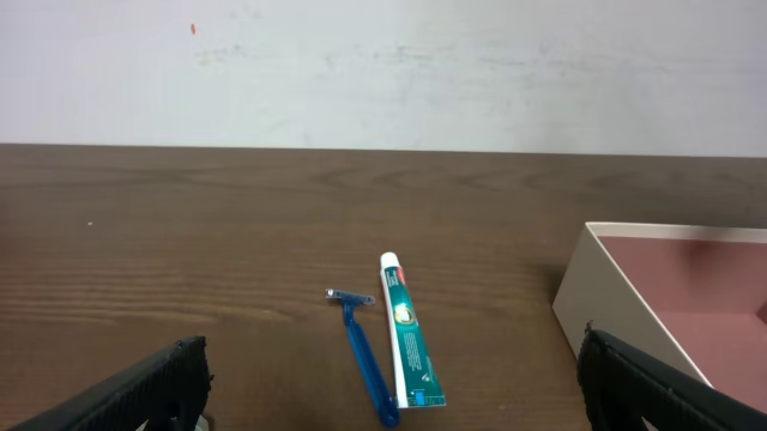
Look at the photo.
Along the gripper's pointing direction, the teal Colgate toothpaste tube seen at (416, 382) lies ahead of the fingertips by 11.7 cm.
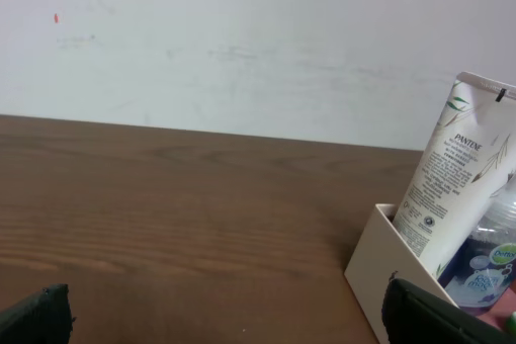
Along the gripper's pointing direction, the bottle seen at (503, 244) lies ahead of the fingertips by 14.5 cm.
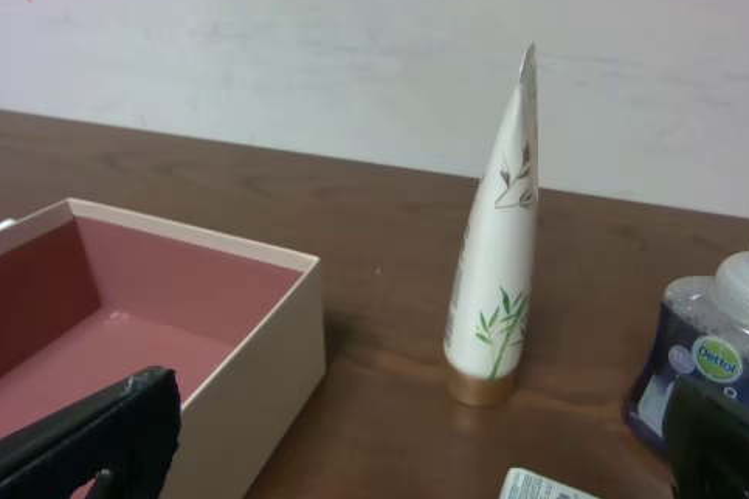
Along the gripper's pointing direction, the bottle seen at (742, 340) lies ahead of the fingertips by 12.2 cm.
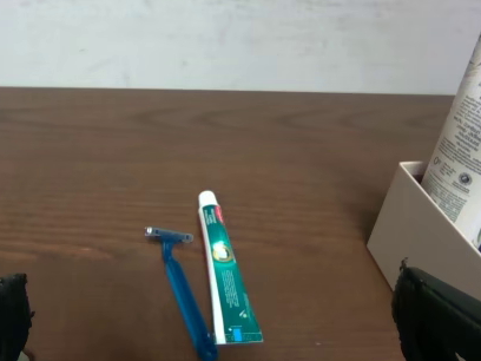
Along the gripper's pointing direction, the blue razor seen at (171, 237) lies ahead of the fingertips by 19.9 cm.
